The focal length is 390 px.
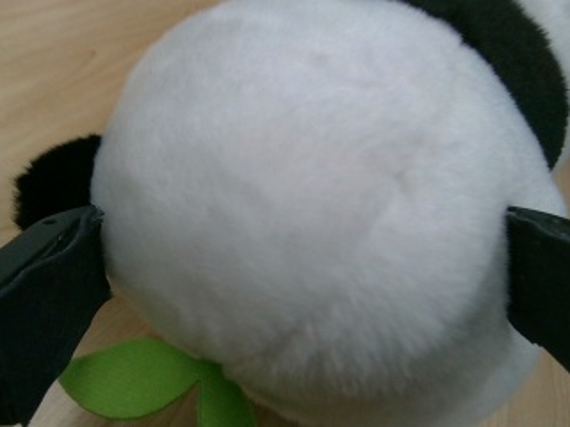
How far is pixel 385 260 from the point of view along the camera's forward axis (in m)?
0.07

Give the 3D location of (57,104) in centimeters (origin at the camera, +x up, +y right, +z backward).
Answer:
(5.5, -11.4, -18.5)

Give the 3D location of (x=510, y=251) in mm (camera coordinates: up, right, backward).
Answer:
(-8, 45, -80)

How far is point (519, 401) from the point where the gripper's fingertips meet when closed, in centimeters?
14.2

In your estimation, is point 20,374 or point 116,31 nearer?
point 20,374

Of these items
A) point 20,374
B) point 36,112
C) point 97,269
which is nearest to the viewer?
point 20,374

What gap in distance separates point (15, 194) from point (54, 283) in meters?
0.11

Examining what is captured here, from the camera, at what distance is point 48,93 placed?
0.19 m

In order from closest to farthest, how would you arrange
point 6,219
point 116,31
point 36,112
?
point 6,219
point 36,112
point 116,31

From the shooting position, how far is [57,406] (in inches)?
4.48

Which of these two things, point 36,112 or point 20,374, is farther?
point 36,112

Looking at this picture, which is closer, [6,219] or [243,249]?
[243,249]

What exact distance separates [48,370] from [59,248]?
0.073ft

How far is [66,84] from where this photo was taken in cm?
19.5

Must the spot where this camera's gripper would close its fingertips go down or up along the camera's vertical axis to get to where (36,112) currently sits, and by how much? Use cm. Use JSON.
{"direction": "up", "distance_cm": 5.6}

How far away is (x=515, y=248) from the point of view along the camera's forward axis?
0.259 ft

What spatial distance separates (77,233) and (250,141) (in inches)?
1.59

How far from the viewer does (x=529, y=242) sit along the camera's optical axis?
75 millimetres

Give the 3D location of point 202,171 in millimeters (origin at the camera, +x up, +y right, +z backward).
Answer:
(8, -16, -72)

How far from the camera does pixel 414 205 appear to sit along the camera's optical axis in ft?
0.25

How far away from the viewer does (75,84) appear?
0.647 feet

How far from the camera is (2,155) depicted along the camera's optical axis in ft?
0.52

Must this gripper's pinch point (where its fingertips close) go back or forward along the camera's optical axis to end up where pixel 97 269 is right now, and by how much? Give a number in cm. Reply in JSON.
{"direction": "back", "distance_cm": 3.2}

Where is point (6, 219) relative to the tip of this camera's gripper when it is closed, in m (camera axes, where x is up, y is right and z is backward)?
(0.005, -0.109, -0.028)

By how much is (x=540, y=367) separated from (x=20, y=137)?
0.27 m

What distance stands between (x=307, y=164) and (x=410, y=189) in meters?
0.02

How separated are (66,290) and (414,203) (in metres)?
0.07
